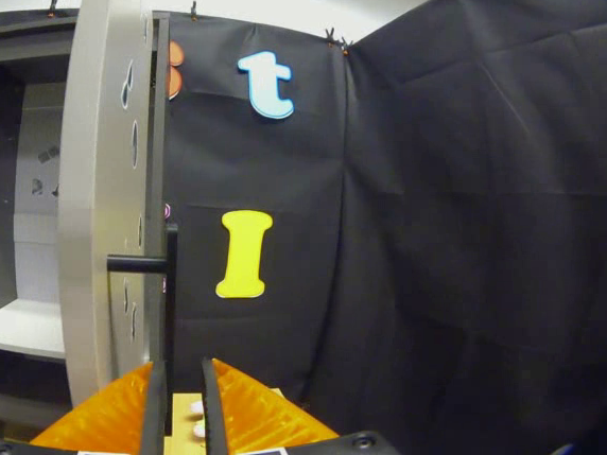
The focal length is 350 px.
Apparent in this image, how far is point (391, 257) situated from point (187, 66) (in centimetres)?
92.1

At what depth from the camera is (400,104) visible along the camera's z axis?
39.99 inches

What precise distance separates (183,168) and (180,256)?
0.986 feet

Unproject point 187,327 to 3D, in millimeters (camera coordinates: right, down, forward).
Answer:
(-344, 363, 1004)

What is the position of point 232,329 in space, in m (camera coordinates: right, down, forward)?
(-0.212, 0.382, 1.078)

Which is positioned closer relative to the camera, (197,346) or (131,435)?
(131,435)

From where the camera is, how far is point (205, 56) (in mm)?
956

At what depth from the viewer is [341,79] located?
1206 millimetres

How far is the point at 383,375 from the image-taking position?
3.316 feet

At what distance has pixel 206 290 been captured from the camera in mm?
1023

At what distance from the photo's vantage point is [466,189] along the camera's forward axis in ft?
2.725

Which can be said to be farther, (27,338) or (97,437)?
(27,338)

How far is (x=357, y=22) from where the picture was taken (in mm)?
1249

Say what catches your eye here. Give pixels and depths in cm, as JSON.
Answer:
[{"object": "white shelf", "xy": [15, 328], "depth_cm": 43.9}]

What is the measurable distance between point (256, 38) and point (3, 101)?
862 millimetres

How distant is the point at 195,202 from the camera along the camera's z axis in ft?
3.219

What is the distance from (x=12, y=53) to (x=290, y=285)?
1062mm

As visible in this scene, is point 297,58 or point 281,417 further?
point 297,58
